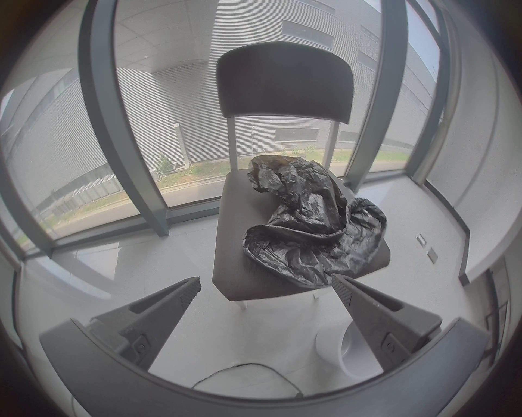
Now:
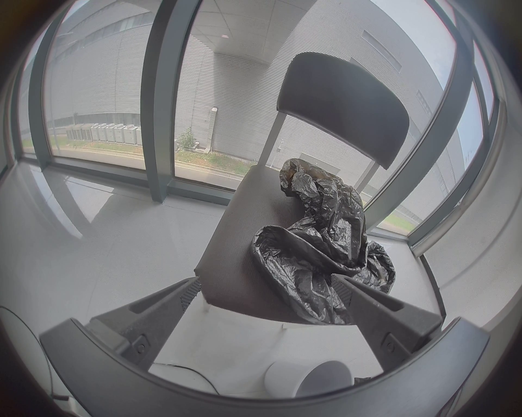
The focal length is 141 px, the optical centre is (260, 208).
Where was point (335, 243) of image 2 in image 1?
[310, 218]
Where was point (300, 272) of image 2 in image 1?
[290, 252]
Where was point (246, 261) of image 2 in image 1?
[245, 259]
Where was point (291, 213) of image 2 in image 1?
[270, 204]
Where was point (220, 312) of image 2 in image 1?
[256, 305]
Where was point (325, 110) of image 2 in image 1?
[266, 98]
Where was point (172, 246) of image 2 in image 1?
[193, 267]
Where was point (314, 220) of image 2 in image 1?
[286, 206]
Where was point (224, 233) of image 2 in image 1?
[222, 244]
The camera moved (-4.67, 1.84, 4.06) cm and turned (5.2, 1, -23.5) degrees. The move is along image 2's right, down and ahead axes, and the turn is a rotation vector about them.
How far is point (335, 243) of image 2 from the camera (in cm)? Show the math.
Same point in image 1: (310, 218)
Lens distortion: too large to triangulate
Estimated depth ~ 18.8 cm
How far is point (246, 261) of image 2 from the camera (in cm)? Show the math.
Same point in image 1: (245, 259)
Lens distortion: small
Without the rotation = (245, 259) rotated by (-5.2, -1, 23.5) degrees = (219, 263)
Disparity in x = 219 - 246 = -27 px
Pixels from centre = 219 - 260 = -41 px
Depth = (focal length * move right - pixels from centre * move ahead) / disparity = (141 * (-4.67) - (-41) * 4.06) / (-27) = (-658.47 - (-166.46)) / (-27) = -492.01 / (-27) = 18.2 cm
